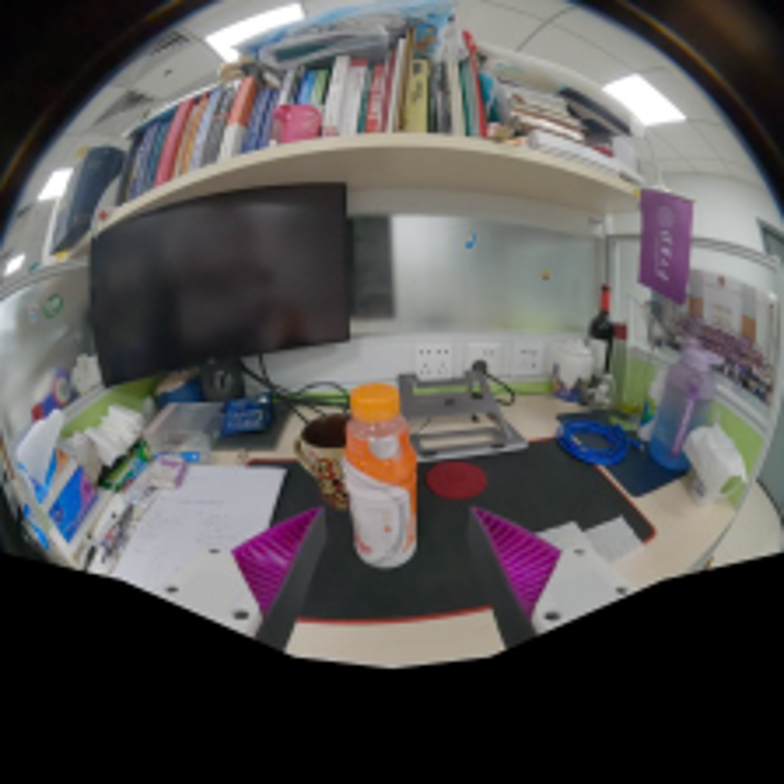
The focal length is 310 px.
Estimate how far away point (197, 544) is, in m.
0.283
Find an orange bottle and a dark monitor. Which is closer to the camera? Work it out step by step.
Orange bottle: at (379, 463), depth ≈ 23.0 cm
Dark monitor: at (243, 274), depth ≈ 47.4 cm
Comparison: 23.0 < 47.4
Answer: orange bottle
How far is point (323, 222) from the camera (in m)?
0.496
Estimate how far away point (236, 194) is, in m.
0.404
